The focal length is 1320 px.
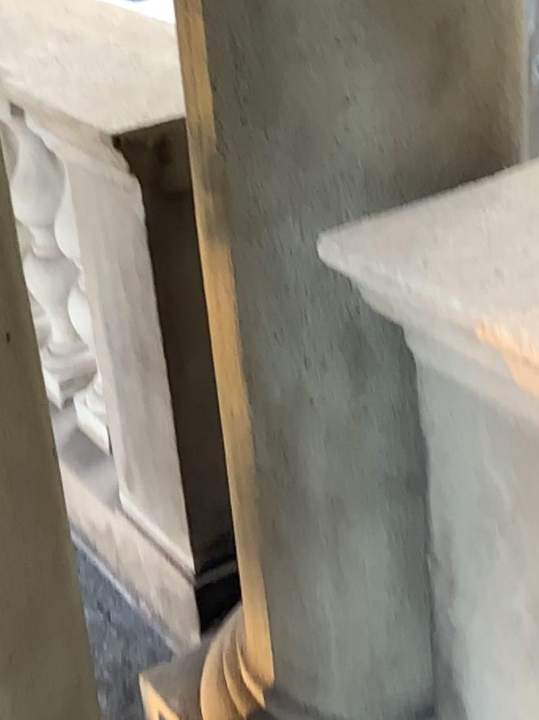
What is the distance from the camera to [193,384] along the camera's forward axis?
6.37 ft

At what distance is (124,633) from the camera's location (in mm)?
2332

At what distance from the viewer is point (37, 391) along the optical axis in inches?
52.6

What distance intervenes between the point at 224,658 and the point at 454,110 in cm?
92

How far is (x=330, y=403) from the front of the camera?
62.4 inches

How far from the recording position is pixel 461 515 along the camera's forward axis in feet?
4.72

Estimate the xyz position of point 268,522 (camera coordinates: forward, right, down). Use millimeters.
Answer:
(1793, -2, 214)

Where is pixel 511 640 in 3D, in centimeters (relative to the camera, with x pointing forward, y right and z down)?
(143, 25, 29)

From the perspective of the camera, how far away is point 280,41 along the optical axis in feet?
4.56

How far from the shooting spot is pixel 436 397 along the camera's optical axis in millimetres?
1407

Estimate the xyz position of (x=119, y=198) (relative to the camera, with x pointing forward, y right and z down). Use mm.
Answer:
(1990, -229, -245)

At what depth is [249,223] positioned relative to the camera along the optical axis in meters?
1.53

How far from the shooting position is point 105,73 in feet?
6.42
